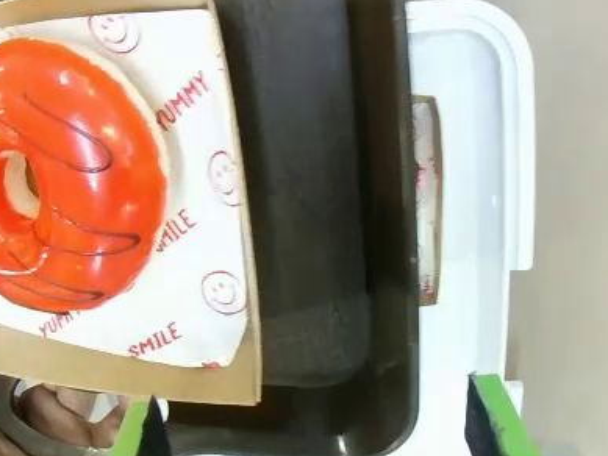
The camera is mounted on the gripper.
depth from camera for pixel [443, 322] 0.413 meters
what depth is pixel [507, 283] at 0.377 meters
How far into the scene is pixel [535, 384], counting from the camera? 0.428 meters
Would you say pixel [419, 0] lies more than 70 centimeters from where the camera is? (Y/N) N
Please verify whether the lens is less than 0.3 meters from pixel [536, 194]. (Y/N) N
